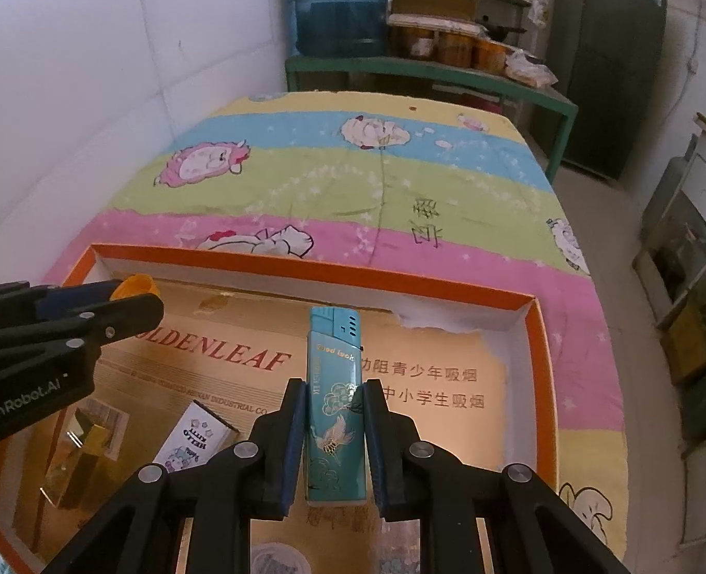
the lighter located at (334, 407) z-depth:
11 cm.
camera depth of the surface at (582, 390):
15 cm.
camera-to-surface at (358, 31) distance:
65 cm.
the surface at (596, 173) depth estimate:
147 cm.
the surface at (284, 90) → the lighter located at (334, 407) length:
88 cm.
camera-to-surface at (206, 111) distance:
45 cm.
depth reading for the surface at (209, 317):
18 cm.
